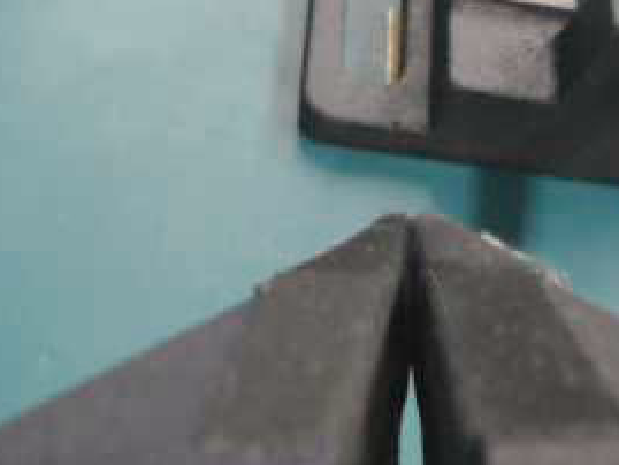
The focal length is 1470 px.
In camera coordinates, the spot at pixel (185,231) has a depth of 345 millimeters.
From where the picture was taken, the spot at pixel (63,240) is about 338 millimeters away.
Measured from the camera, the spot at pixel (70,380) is 316 millimeters away.
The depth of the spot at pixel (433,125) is 363 millimeters.
